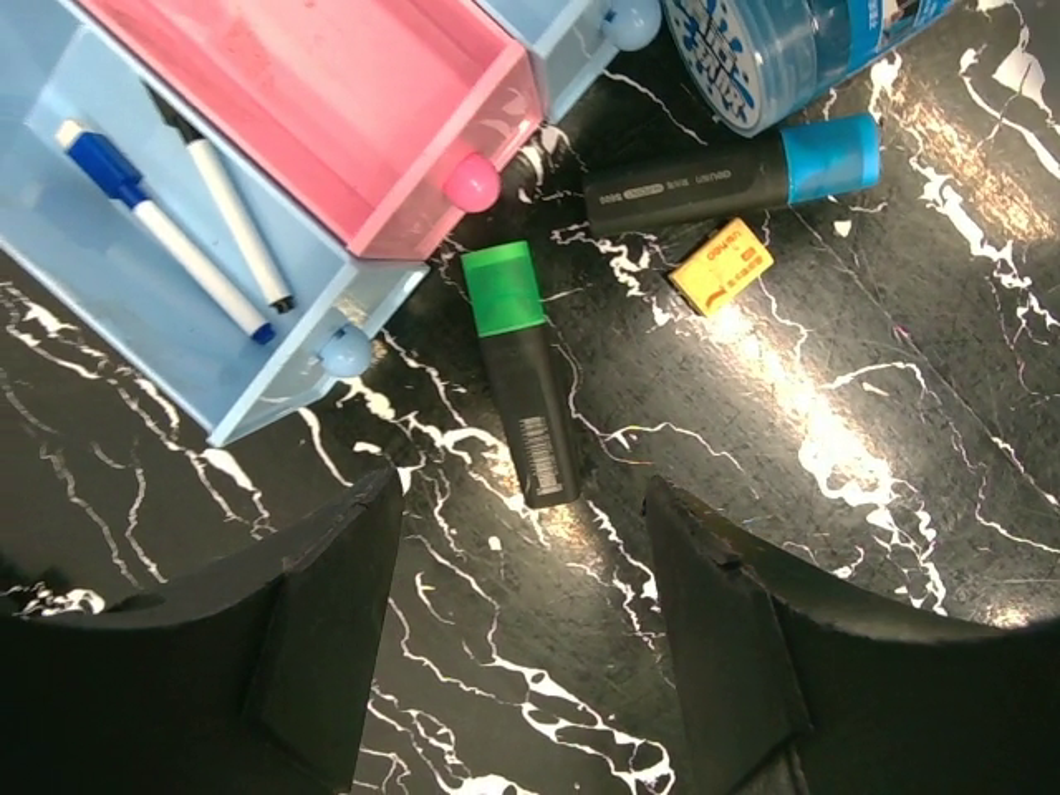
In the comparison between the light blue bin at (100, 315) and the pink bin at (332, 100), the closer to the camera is the light blue bin.
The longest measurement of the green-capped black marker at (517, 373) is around 10.4 centimetres.
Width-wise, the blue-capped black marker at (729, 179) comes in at 2.4 centimetres.
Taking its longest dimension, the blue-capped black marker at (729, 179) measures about 10.5 centimetres.
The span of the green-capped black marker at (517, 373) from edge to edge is 2.4 centimetres.
